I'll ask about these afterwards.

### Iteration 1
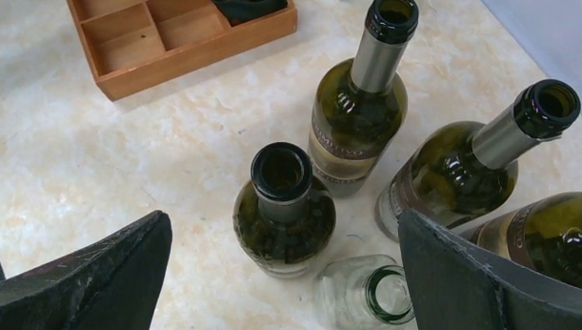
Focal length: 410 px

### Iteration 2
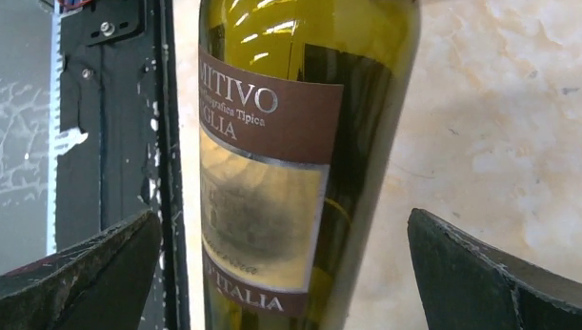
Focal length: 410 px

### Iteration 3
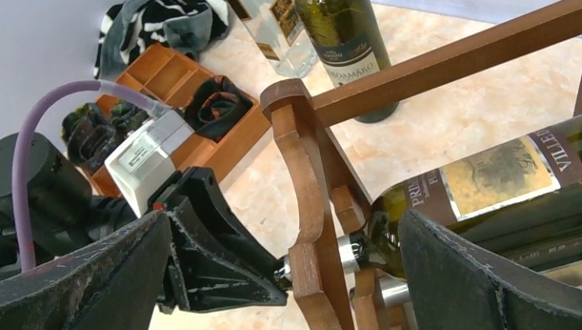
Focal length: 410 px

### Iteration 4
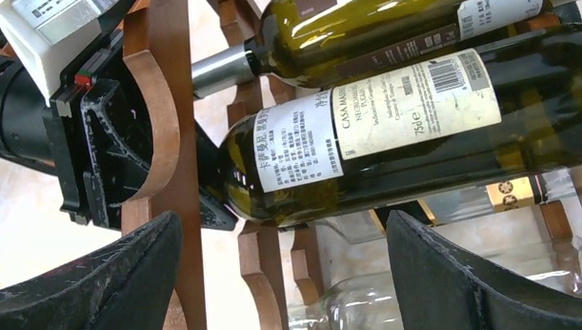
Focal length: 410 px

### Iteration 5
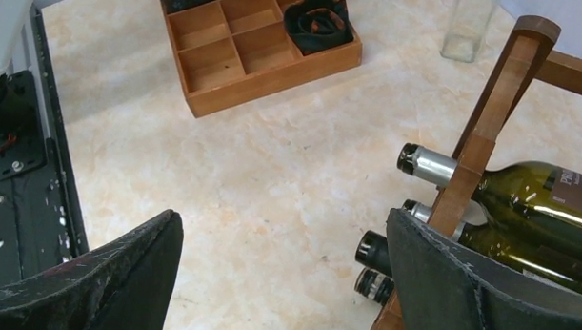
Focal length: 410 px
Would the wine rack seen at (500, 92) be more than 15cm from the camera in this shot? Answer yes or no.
Yes

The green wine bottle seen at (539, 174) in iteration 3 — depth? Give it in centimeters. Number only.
23.5

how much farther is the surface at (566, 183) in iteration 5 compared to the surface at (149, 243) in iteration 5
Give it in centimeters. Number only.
19.3

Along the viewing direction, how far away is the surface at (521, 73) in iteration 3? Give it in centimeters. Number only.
49.4

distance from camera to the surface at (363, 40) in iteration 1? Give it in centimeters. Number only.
24.6

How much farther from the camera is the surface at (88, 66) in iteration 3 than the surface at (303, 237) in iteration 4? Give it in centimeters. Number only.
45.7

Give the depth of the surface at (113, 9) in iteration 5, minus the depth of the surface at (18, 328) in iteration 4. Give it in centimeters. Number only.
68.4

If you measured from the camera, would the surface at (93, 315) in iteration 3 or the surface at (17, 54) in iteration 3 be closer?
surface at (93, 315) in iteration 3

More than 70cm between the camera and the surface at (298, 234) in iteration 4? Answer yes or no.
No

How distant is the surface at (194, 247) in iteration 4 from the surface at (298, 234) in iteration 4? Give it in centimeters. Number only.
21.6

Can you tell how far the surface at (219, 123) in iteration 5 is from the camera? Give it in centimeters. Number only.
59.8

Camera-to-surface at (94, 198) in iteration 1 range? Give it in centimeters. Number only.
48.7

